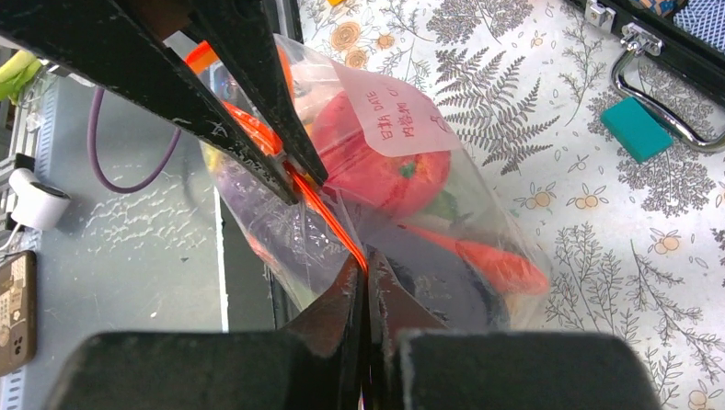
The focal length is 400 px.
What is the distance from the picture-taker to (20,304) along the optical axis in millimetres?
556

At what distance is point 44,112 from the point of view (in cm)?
71.2

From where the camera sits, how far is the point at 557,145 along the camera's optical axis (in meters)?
0.34

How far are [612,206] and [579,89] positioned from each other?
0.11 m

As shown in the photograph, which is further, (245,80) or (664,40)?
(664,40)

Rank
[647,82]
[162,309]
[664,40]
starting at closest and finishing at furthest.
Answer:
1. [664,40]
2. [647,82]
3. [162,309]

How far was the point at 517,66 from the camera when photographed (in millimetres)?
376

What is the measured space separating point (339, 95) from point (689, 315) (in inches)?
11.27

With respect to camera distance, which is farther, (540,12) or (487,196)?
(540,12)

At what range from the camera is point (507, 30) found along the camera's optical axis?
0.39m

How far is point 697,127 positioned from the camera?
30.1 centimetres

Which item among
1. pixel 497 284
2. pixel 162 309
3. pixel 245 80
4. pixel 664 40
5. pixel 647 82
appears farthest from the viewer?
pixel 162 309

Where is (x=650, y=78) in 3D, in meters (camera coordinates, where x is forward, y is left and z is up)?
(0.325, -0.240, 0.106)

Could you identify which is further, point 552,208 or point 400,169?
point 552,208

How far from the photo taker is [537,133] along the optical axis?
0.35 metres

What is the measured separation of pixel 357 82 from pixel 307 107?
28 mm

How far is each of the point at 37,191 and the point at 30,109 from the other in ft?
0.91

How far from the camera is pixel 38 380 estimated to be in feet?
1.70

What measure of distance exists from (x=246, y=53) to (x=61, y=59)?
4.3 centimetres

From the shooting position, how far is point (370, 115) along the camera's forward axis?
18.0 centimetres

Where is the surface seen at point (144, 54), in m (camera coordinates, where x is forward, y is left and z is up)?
(0.098, 0.053, 0.037)

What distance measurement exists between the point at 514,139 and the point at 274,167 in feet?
0.90

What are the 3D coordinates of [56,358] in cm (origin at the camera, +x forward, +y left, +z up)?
(51.6, 39.7, -19.9)
